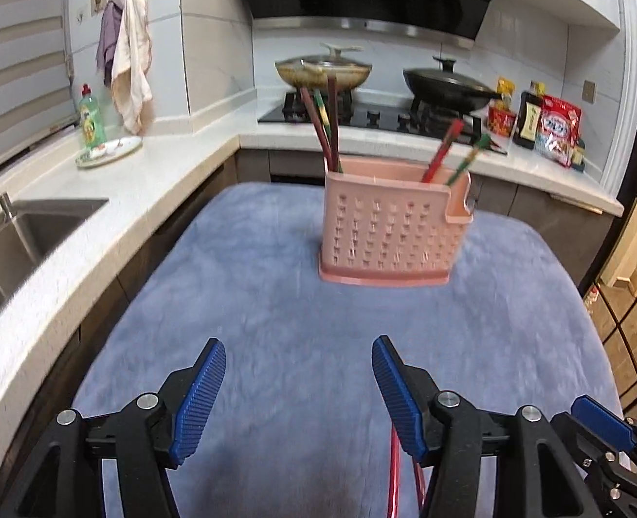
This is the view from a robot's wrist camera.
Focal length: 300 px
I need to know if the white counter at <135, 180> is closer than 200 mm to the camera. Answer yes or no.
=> no
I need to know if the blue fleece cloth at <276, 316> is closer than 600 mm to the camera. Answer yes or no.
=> yes
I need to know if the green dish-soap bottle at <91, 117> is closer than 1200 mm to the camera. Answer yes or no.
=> yes
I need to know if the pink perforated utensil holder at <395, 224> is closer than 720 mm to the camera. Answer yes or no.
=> yes
